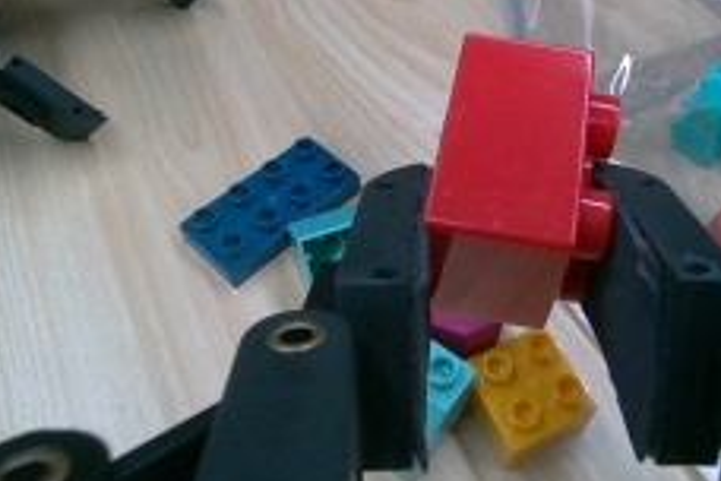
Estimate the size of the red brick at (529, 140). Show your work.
True size ≈ 4.3 cm
Opposite edges: (501, 319), (545, 44)
Apparent size = √((545 - 501)² + (319 - 44)²) = 278 px
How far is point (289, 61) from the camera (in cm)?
32.7
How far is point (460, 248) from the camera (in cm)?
9.2
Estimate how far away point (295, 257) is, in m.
0.258
